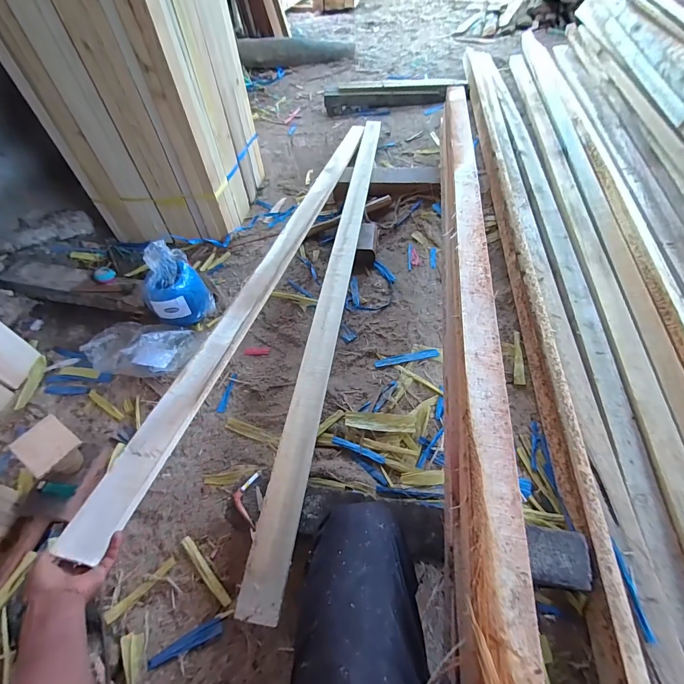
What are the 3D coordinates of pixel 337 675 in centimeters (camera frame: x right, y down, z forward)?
(-0.6, 40.4, 41.7)

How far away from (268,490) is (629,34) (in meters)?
2.54

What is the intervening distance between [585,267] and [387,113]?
1.43 m

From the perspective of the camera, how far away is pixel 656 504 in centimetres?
71.4

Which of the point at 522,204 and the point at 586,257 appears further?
the point at 522,204

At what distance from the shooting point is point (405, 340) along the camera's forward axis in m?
1.05

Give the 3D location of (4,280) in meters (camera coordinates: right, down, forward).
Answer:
(-1.103, -0.200, 1.125)

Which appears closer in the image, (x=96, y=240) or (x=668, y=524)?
(x=668, y=524)

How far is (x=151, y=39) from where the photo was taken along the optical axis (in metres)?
0.89

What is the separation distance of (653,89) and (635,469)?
1.67m

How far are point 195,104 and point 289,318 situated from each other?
72.0cm

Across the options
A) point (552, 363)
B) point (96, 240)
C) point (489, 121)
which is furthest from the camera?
point (489, 121)

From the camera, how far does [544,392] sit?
34.40 inches

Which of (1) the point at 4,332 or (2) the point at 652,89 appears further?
(2) the point at 652,89

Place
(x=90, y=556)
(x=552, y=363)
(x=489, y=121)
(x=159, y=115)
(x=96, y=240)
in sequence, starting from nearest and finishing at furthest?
(x=90, y=556), (x=552, y=363), (x=159, y=115), (x=96, y=240), (x=489, y=121)

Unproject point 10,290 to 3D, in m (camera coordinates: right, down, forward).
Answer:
(-1.099, -0.172, 1.140)

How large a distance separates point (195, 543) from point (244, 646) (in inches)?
8.10

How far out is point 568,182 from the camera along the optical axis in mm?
1329

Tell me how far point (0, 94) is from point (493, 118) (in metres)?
1.98

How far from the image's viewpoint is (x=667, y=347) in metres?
0.89

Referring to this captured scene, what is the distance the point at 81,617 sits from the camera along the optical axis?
0.44 m

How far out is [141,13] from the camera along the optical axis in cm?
84.3

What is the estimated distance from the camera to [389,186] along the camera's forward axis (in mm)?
1424
